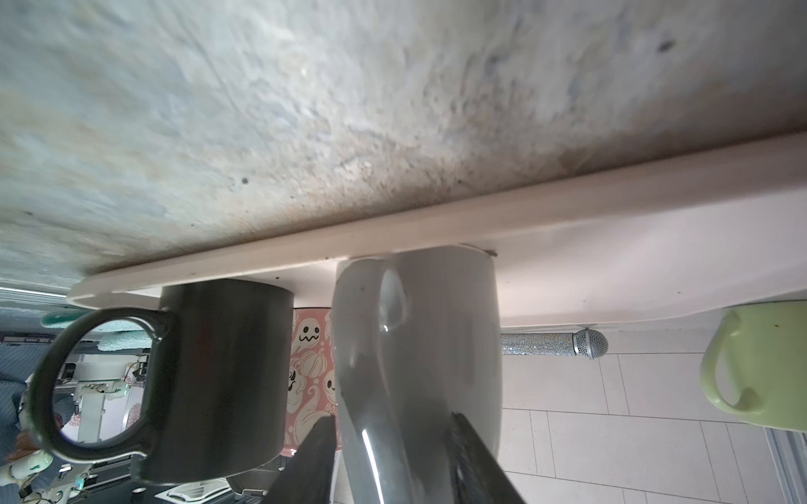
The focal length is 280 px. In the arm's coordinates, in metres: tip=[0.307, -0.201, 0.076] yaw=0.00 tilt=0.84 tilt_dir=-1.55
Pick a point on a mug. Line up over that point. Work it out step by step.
Mug: at (205, 431)
Going straight down, the gripper lands at: (387, 431)
Gap right in the image ≈ -0.094 m
Gap up in the image ≈ -0.058 m
Image right, in the arm's axes = (cos(yaw), sin(yaw)) = (cos(0.00), sin(0.00)) = (1.000, 0.000)
Image up, in the arm's axes = (-sin(yaw), cos(yaw)) = (0.000, 1.000)
Move = gap right · image right + gap up · image up = -0.094 · (1.000, 0.000) + (-0.058) · (0.000, 1.000) = (-0.094, -0.058) m
Target = tip + move = (0.307, -0.201) + (-0.094, -0.058) = (0.213, -0.259) m
Distance to move = √((-0.094)² + (-0.058)²) = 0.110 m
Already lined up (within 0.02 m)? 0.110 ≥ 0.02, so no
